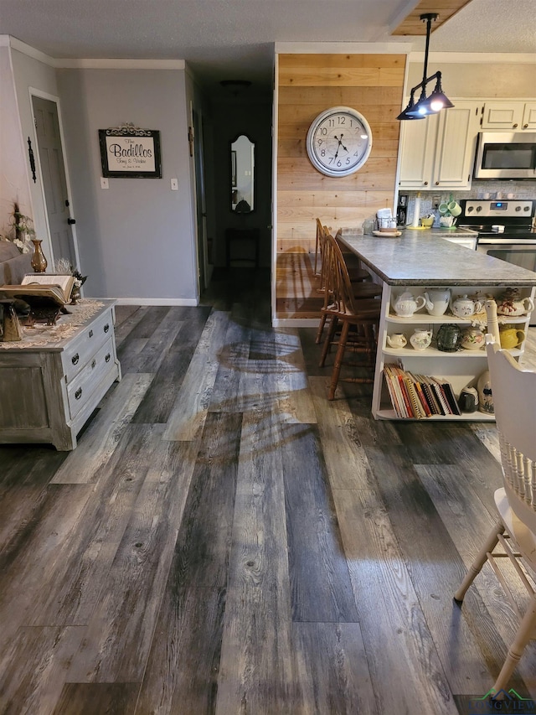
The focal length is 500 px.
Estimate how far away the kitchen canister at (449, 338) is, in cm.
280.9
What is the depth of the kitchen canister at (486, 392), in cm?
293.6
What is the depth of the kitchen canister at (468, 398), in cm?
292.8
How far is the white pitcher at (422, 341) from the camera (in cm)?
280.1
